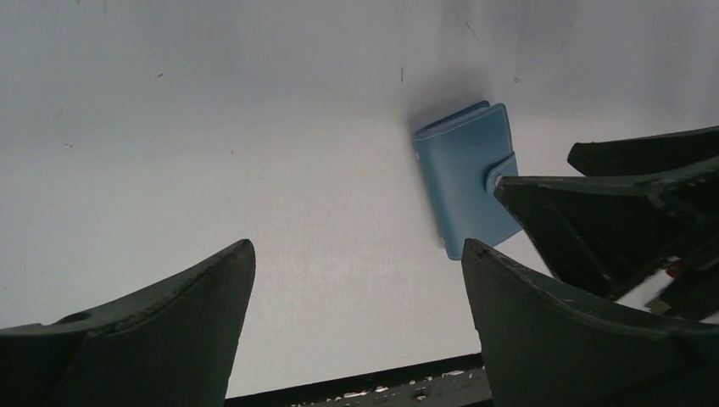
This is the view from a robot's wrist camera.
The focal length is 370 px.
**Question:** How far does the camera sit from point (61, 237)?
[1] 8in [2] 17in [3] 5in [4] 12in
**Answer:** [1] 8in

**Question:** Please report the distance between the lens and point (328, 73).
[1] 14in [2] 9in
**Answer:** [2] 9in

**Question:** So how far away from us is point (44, 260) in this picture?
[1] 8in [2] 2in [3] 1in [4] 4in
**Answer:** [1] 8in

